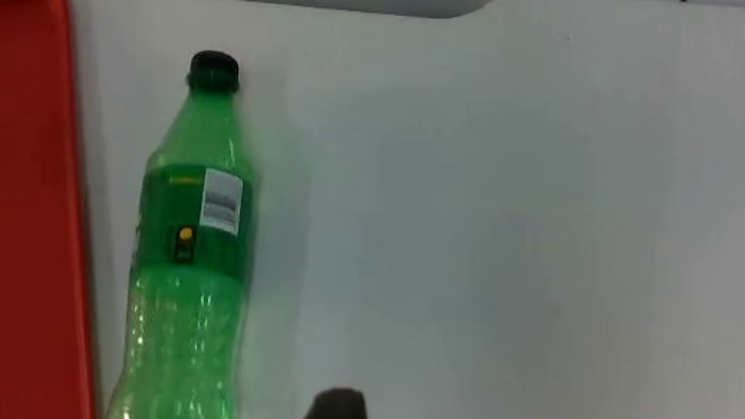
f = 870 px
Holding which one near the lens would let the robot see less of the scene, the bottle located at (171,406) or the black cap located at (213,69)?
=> the bottle
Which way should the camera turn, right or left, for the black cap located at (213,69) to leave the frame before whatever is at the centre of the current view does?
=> right
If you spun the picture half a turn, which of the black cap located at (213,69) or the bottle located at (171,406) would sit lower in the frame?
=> the black cap
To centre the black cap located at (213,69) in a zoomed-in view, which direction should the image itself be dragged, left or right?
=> right
